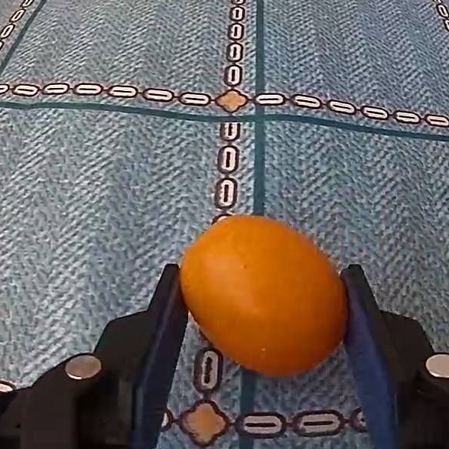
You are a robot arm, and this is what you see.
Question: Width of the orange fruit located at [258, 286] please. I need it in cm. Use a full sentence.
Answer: The width across the orange fruit located at [258, 286] works out to 4.2cm.

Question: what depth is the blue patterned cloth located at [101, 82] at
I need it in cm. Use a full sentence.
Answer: Seen from the camera, the blue patterned cloth located at [101, 82] lies at a depth of 20.1cm.

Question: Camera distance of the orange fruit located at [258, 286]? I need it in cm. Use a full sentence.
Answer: The distance from the camera to the orange fruit located at [258, 286] is 10.2cm.

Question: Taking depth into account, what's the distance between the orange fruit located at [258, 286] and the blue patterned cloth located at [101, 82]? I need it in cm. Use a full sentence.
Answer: From the orange fruit located at [258, 286] to the blue patterned cloth located at [101, 82] it is 13.7cm.

